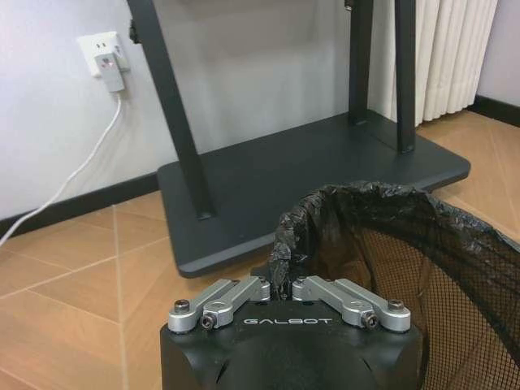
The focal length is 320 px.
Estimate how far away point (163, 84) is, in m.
0.570
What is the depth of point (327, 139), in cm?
91.7
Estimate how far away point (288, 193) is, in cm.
73.6
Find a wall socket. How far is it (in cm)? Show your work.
Location: (94, 45)
Endpoints: (86, 60), (121, 46)
Apparent size = √((121 - 86)² + (60 - 46)²) = 38 px
Actual size ≈ 8.5 cm
Depth = focal length · actual size / apparent size = 320 · 8.5 / 38 = 71.6 cm
